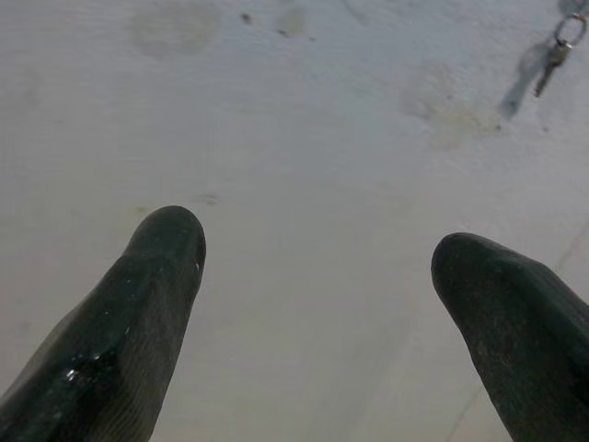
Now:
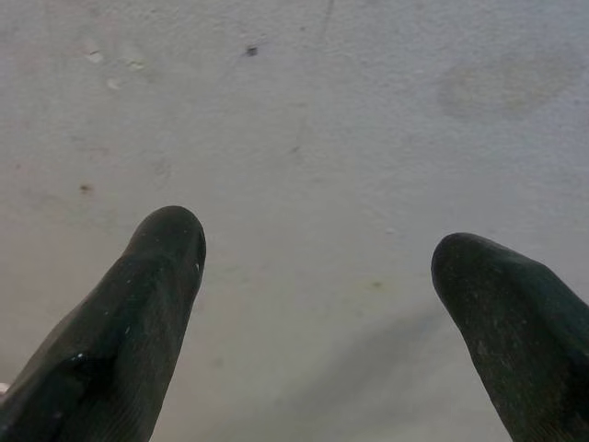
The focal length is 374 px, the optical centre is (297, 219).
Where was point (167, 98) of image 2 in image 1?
out of view
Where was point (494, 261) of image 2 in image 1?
on the gripper
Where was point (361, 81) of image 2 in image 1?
[54, 40]
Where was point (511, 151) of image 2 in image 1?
[185, 88]
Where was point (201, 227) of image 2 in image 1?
on the gripper
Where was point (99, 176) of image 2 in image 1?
out of view
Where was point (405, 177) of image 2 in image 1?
[118, 118]
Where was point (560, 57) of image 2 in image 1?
[189, 17]
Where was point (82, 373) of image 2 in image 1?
on the gripper
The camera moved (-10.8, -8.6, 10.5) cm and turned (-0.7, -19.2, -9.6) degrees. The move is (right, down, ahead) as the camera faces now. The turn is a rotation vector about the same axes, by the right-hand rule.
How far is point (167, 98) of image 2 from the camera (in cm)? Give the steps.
In image 1: out of view, so can't triangulate
Estimated depth: about 30.5 cm
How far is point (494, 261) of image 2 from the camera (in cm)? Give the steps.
In image 1: it moves with the camera, so can't triangulate
Estimated depth: about 8.1 cm
